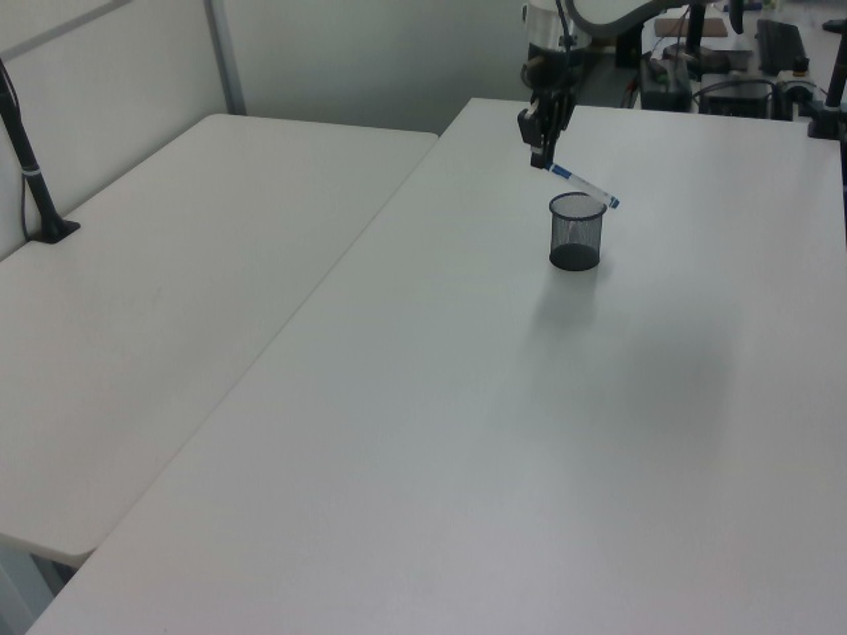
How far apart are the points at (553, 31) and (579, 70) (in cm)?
7.8
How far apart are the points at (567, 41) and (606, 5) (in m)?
0.143
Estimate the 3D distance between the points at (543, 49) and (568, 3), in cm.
14.0
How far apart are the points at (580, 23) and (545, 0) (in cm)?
11.1
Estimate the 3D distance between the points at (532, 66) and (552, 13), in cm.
7.8
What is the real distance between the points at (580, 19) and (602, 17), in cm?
2.8
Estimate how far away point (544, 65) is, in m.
1.071
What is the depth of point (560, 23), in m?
1.025
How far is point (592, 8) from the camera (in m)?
0.905
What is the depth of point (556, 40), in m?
1.039
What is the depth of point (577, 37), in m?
1.041
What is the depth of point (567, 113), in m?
1.173
